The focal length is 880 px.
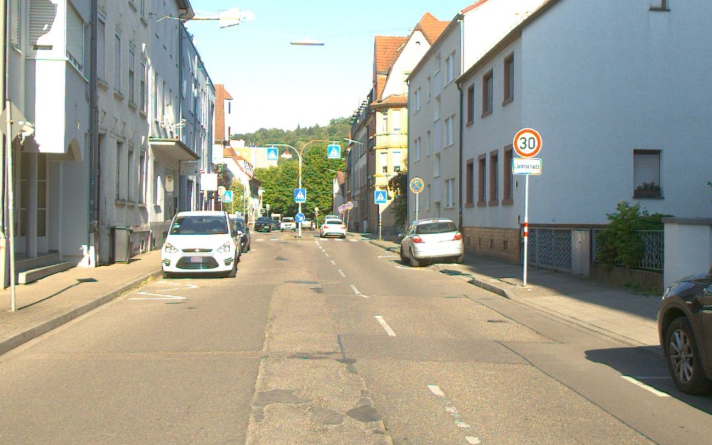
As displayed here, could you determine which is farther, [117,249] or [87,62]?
[117,249]

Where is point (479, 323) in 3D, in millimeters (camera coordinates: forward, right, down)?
(13154, 1818, 1417)

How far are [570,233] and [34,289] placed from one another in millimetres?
13056

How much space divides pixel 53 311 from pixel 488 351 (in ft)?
21.7

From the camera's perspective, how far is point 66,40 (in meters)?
18.9

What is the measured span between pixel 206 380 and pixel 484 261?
21855 millimetres

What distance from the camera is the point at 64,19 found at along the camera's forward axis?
18.8 m

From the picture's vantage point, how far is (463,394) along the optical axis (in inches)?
295

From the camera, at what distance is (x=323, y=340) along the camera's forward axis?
34.9 ft

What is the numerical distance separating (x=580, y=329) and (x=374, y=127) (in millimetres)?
65559

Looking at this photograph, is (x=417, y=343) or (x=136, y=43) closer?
(x=417, y=343)

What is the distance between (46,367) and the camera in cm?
874

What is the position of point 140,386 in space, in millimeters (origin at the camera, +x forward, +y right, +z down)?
(7708, -1886, 1366)

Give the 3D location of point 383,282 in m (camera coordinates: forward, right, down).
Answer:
(20.83, 0.64, 1.34)

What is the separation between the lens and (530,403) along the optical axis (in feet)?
24.1

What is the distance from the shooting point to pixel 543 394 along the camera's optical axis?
25.2ft

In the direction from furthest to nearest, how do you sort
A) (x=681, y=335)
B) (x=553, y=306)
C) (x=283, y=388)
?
(x=553, y=306) → (x=681, y=335) → (x=283, y=388)

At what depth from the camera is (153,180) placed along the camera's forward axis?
1428 inches

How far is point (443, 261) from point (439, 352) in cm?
2041

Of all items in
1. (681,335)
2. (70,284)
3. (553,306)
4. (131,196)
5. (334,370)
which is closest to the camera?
(681,335)

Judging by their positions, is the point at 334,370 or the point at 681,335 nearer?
the point at 681,335

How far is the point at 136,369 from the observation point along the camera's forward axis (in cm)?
859

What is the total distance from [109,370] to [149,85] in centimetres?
2645
